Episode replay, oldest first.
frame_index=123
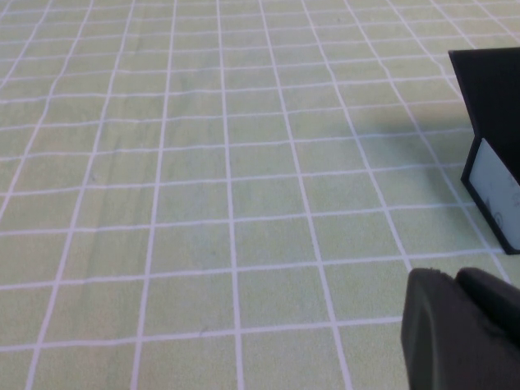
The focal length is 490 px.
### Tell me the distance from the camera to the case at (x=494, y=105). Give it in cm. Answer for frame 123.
30.7

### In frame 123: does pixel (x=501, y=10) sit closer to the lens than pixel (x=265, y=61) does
No

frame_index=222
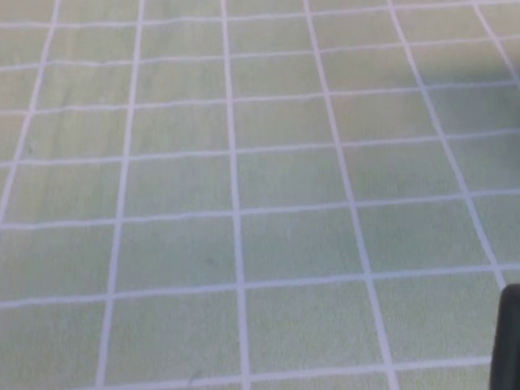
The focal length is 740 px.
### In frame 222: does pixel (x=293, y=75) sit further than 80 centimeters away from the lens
No

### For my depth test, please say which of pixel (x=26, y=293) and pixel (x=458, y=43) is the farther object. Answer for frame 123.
pixel (x=458, y=43)

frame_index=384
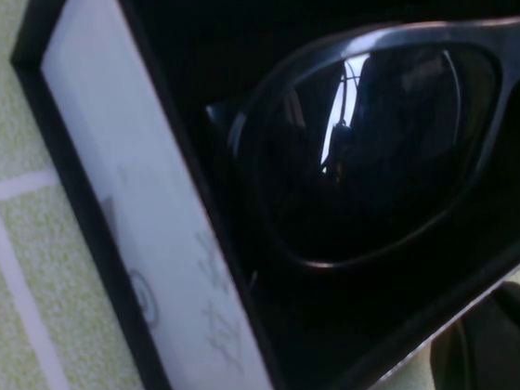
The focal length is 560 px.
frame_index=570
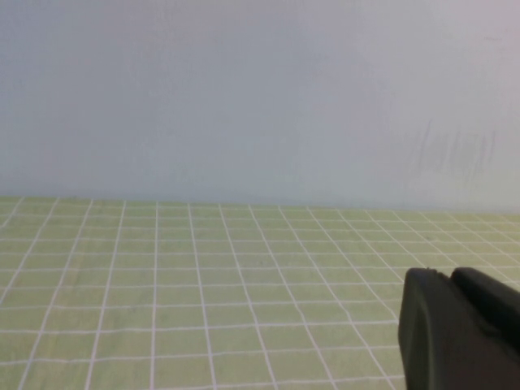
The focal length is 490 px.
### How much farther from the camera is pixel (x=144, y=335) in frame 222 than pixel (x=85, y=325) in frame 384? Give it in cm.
17.1

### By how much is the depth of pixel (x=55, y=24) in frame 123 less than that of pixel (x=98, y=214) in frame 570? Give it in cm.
17.5

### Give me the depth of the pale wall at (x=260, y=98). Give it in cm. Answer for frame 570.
75.7

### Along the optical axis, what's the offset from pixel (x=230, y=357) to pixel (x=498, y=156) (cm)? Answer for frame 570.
43.2

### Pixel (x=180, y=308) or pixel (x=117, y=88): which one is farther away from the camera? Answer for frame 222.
pixel (x=117, y=88)

